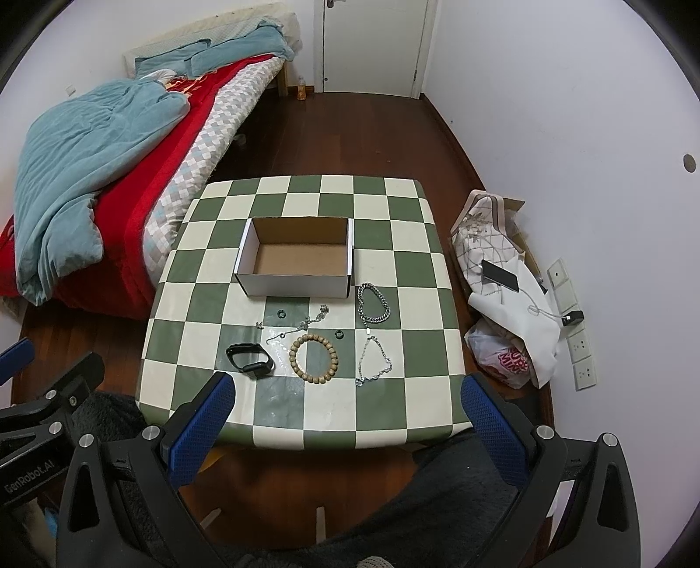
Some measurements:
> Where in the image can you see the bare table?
not in frame
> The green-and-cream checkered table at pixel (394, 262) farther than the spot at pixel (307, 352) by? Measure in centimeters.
8.7 centimeters
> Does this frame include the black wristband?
yep
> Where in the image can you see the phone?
(501, 275)
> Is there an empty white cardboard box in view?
yep
